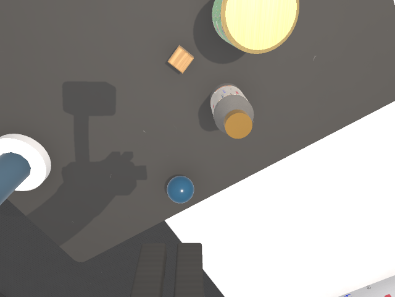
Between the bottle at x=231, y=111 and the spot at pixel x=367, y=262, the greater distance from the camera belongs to the spot at pixel x=367, y=262.
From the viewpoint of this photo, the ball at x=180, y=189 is 42.1 cm away.
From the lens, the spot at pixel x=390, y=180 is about 47.5 cm away.
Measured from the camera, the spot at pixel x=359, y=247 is 53.6 cm away.
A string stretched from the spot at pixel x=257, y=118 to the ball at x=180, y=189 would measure 15.7 cm.
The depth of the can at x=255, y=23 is 26.3 cm.
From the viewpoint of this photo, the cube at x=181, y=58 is 35.7 cm away.
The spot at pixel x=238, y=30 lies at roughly 26.5 cm from the camera.
